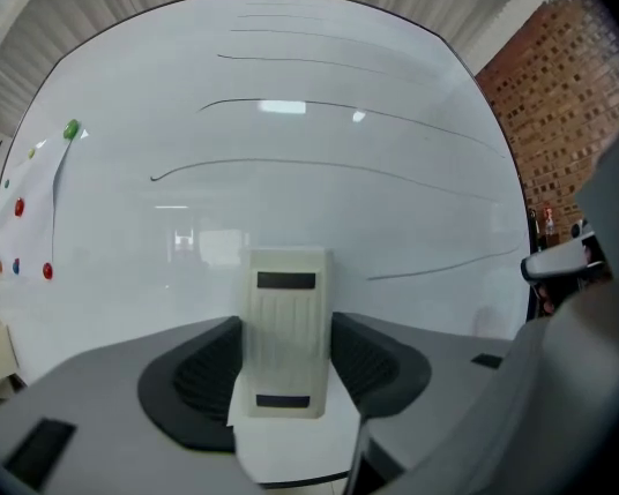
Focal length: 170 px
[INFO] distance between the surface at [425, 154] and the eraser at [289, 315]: 23 centimetres
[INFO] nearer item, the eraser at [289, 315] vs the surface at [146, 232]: The eraser at [289, 315]
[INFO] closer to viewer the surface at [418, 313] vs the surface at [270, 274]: The surface at [270, 274]
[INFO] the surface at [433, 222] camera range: 17 centimetres
